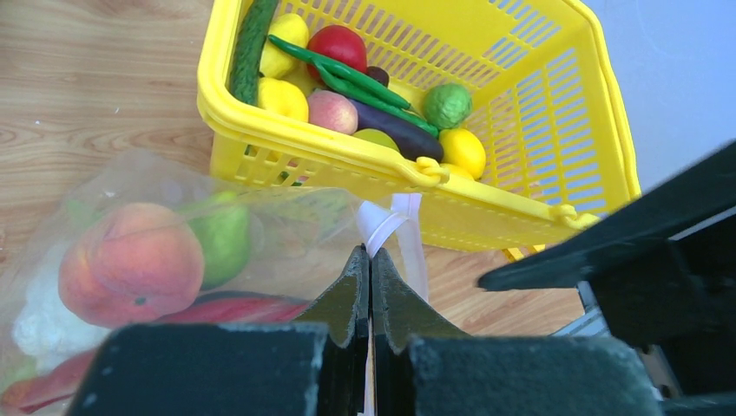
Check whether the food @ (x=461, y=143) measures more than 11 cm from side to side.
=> no
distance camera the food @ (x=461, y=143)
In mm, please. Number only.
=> 554
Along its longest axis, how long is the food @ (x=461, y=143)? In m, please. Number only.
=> 0.08
